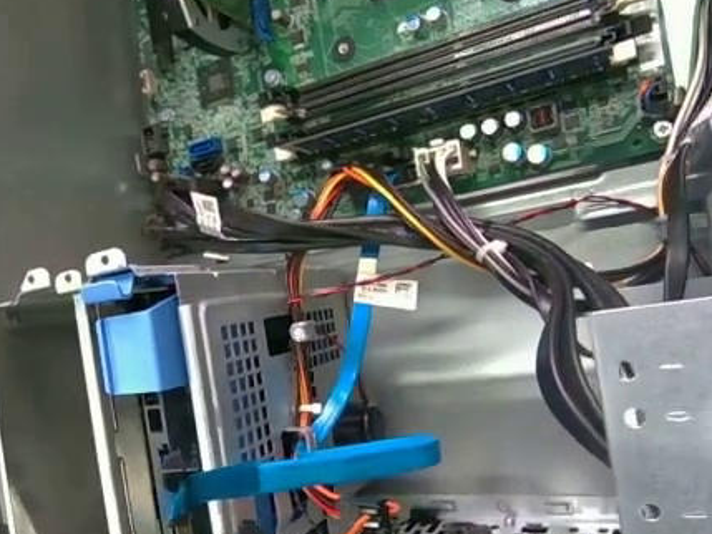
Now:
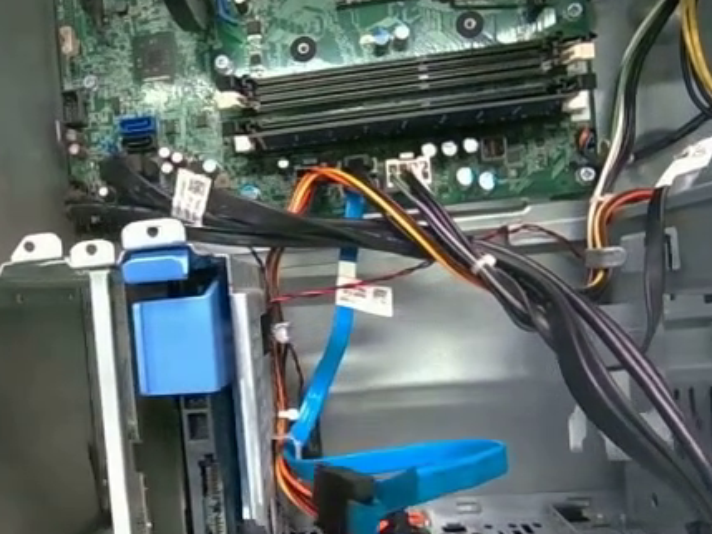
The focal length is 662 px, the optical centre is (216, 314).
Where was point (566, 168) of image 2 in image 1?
[638, 125]
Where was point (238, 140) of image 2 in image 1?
[276, 150]
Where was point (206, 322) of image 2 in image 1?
[148, 333]
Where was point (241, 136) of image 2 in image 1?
[278, 147]
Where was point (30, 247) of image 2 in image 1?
[32, 280]
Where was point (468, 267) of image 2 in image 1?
[474, 255]
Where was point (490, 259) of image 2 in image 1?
[498, 244]
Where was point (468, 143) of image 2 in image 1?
[510, 117]
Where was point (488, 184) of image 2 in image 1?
[538, 158]
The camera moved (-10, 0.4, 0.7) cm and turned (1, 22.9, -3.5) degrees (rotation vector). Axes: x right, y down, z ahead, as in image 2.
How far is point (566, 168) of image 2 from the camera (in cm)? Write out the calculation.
In image 1: (638, 125)
Lens distortion: small
With the camera's turn undone = (638, 125) rotated by (-1, -22.9, 3.5) degrees = (336, 179)
Shift in x = 336 - 566 = -230 px
Pixels from centre = 336 - 216 = 120 px
Depth = (focal length · move right - pixels from centre · move ahead) / shift = (662 · (-10) - 120 · 0.7) / (-230) = (-6620 - 84) / (-230) = -6704 / (-230) = 29.1 cm
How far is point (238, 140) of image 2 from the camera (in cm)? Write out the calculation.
In image 1: (276, 150)
Lens distortion: small
With the camera's turn undone = (276, 150) rotated by (-1, -22.9, 3.5) degrees = (15, 151)
Shift in x = 15 - 238 = -223 px
Pixels from centre = 15 - 216 = -201 px
Depth = (focal length · move right - pixels from centre · move ahead) / shift = (662 · (-10) - (-201) · 0.7) / (-223) = (-6620 - (-140.7)) / (-223) = -6479.3 / (-223) = 29.1 cm
